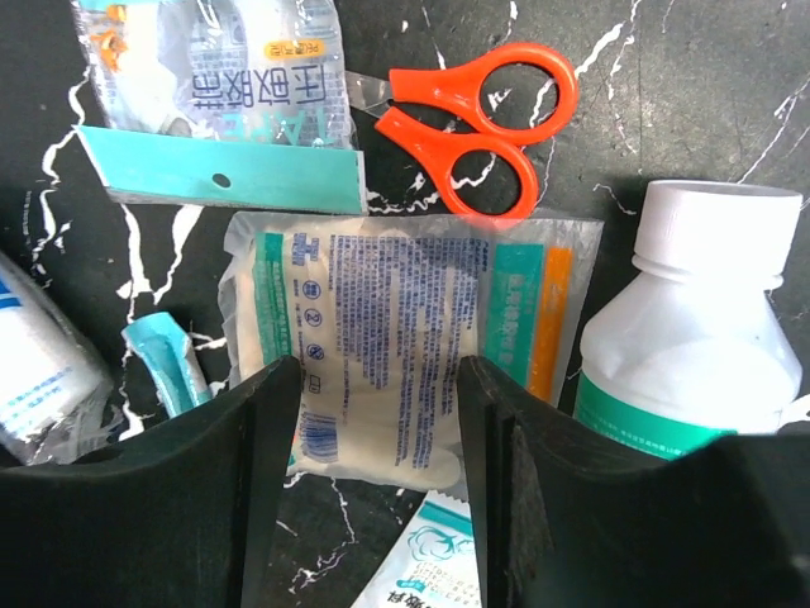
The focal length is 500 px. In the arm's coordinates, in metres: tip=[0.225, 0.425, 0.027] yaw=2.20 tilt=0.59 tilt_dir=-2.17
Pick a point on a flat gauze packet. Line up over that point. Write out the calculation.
Flat gauze packet: pixel (380, 342)
Spot straight below the gripper: (378, 364)
Offset right in the picture ≈ 0.002 m
Offset up in the picture ≈ 0.010 m
Picture right, in the arm's axes = (cos(yaw), sin(yaw)) = (cos(2.20), sin(2.20)) = (-0.589, 0.808)
Picture up, in the arm's axes = (-sin(yaw), cos(yaw)) = (-0.808, -0.589)
Move = offset right · picture right + offset up · picture up = 0.002 · (-0.589, 0.808) + 0.010 · (-0.808, -0.589) = (-0.009, -0.004) m
Target = tip + move = (0.225, 0.425) + (-0.009, -0.004) = (0.216, 0.421) m
Distance to move = √((-0.009)² + (-0.004)²) = 0.010 m
Already lined up (within 0.02 m)? 0.010 < 0.02, so yes
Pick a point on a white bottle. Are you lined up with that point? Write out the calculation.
White bottle: pixel (690, 317)
Spot straight below the gripper: (378, 364)
Offset right in the picture ≈ 0.073 m
Offset up in the picture ≈ 0.030 m
Picture right, in the arm's axes = (cos(yaw), sin(yaw)) = (cos(2.20), sin(2.20)) = (-0.589, 0.808)
Picture up, in the arm's axes = (-sin(yaw), cos(yaw)) = (-0.808, -0.589)
Move = offset right · picture right + offset up · picture up = 0.073 · (-0.589, 0.808) + 0.030 · (-0.808, -0.589) = (-0.067, 0.041) m
Target = tip + move = (0.225, 0.425) + (-0.067, 0.041) = (0.158, 0.466) m
Distance to move = √((-0.067)² + 0.041²) = 0.079 m
Lined up (within 0.02 m)? 0.079 ≥ 0.02, so no
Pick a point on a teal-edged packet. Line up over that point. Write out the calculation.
Teal-edged packet: pixel (215, 114)
Spot straight below the gripper: (378, 364)
Offset right in the picture ≈ -0.041 m
Offset up in the picture ≈ 0.069 m
Picture right, in the arm's axes = (cos(yaw), sin(yaw)) = (cos(2.20), sin(2.20)) = (-0.589, 0.808)
Picture up, in the arm's axes = (-sin(yaw), cos(yaw)) = (-0.808, -0.589)
Move = offset right · picture right + offset up · picture up = -0.041 · (-0.589, 0.808) + 0.069 · (-0.808, -0.589) = (-0.032, -0.074) m
Target = tip + move = (0.225, 0.425) + (-0.032, -0.074) = (0.193, 0.351) m
Distance to move = √((-0.032)² + (-0.074)²) = 0.081 m
Already lined up (within 0.02 m)? 0.081 ≥ 0.02, so no
